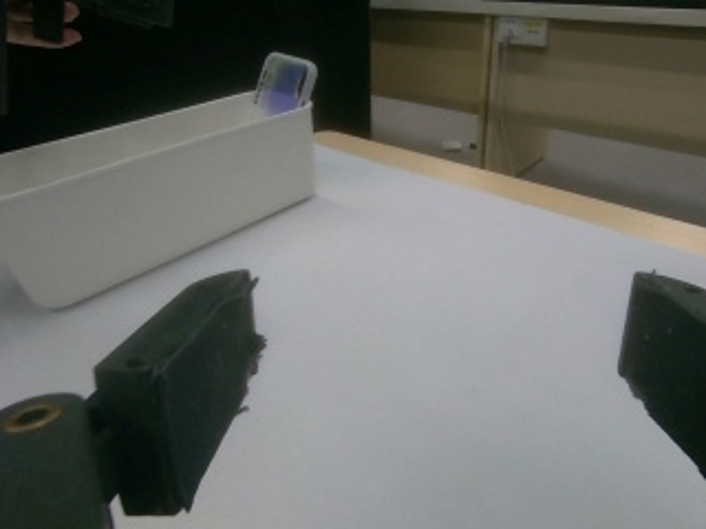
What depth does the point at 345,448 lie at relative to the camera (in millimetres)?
248

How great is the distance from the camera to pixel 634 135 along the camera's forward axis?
1.477 metres

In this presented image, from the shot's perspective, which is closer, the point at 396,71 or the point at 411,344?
the point at 411,344

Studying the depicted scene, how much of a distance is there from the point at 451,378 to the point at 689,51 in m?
1.498

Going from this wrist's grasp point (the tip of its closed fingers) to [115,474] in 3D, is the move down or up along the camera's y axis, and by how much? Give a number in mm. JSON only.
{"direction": "down", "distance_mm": 22}

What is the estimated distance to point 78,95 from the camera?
3.033ft

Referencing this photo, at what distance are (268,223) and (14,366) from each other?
0.219 m

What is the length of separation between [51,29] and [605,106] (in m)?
1.588

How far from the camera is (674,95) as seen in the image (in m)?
1.349

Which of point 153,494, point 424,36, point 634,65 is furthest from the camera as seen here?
point 424,36

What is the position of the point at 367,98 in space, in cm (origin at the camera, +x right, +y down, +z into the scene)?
(4.8, -52.9, 152.1)

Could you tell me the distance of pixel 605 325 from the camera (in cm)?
30.4

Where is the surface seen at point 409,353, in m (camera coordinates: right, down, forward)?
(0.036, 0.056, 0.300)

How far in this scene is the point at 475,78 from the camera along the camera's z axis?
1718 millimetres

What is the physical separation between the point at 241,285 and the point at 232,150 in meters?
0.344

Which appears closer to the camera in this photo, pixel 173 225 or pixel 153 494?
pixel 153 494

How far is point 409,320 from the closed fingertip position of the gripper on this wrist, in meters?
0.220

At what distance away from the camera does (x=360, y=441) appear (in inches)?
9.84

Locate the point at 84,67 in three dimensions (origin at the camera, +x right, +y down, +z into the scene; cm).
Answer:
(-48.8, -36.2, 91.7)

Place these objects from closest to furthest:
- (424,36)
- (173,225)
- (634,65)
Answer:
1. (173,225)
2. (634,65)
3. (424,36)

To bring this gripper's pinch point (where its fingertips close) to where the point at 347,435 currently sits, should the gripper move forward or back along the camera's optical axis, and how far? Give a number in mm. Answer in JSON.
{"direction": "forward", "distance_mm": 143}

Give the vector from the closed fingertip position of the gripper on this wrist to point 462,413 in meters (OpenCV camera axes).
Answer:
(0.041, 0.075, 0.147)

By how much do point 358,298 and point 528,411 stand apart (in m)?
0.145

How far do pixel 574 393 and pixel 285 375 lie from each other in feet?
0.554

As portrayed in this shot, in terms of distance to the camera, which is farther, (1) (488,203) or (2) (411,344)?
(1) (488,203)

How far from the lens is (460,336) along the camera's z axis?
31.0 centimetres

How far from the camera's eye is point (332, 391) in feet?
0.923
